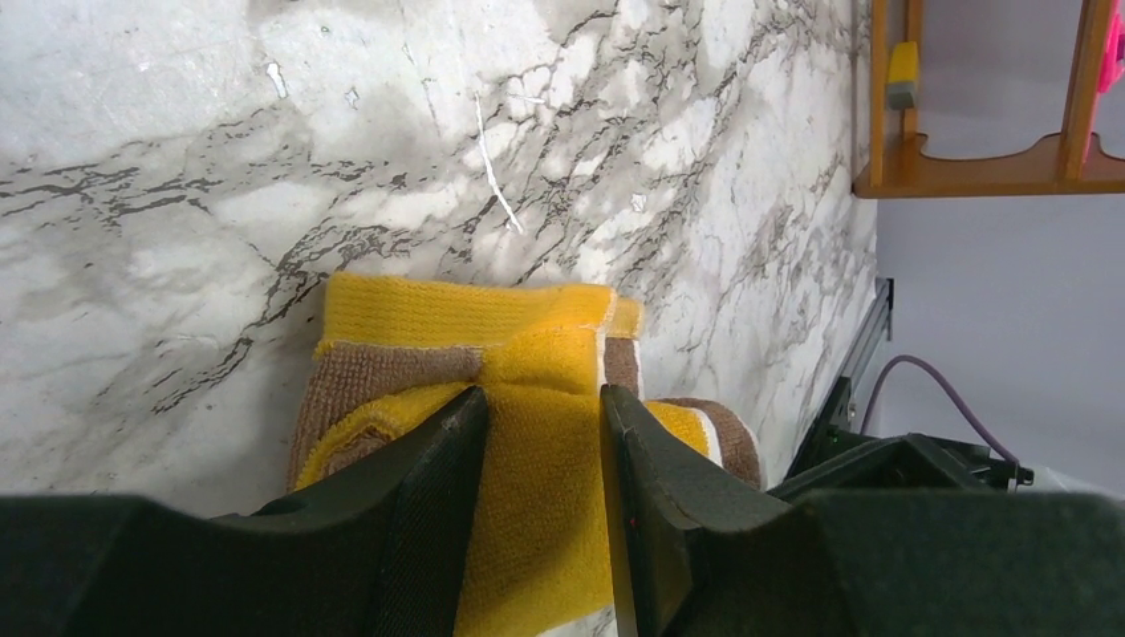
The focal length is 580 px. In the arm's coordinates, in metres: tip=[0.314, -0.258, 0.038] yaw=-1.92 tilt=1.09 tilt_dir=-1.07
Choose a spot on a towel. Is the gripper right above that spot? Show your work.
Towel: at (423, 339)
Spot straight below the gripper: (539, 397)
Gap right in the picture ≈ -0.024 m
Gap up in the picture ≈ 0.017 m
Picture right, in the arm's axes = (cos(yaw), sin(yaw)) = (cos(-1.92), sin(-1.92)) = (-0.342, -0.940)
Picture up, in the arm's axes = (-sin(yaw), cos(yaw)) = (0.940, -0.342)
Move = gap right × picture right + gap up × picture up = -0.024 × (-0.342, -0.940) + 0.017 × (0.940, -0.342) = (0.024, 0.017) m
New position = tip + move = (0.314, -0.258) + (0.024, 0.017) = (0.338, -0.241) m
Length of the move = √(0.024² + 0.017²) = 0.029 m
Lined up (within 0.02 m)? 0.029 ≥ 0.02, so no
